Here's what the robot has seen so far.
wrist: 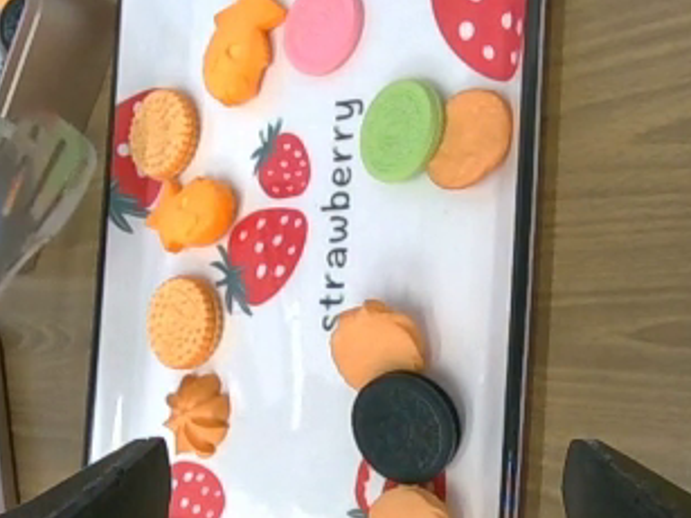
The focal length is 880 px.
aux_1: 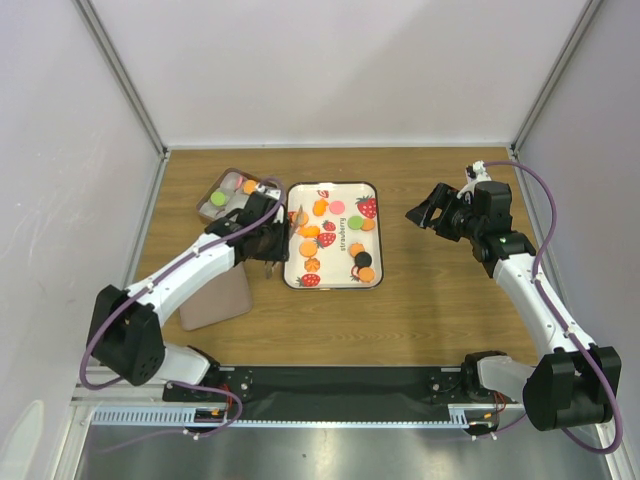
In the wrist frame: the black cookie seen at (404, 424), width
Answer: ~46 mm
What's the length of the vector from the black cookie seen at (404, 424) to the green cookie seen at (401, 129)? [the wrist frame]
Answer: ~125 mm
